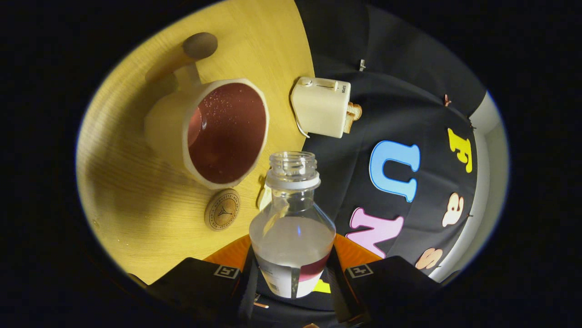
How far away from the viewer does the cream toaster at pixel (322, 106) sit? 13.5 inches
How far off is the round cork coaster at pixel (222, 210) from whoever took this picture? 8.8 inches
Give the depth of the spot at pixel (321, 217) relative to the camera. 3.9 inches
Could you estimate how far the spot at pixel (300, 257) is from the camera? 3.2 inches
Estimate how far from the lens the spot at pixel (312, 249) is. 3.3 inches
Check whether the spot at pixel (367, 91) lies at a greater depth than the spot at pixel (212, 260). Yes
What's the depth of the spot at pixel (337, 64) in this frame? 27.6 inches
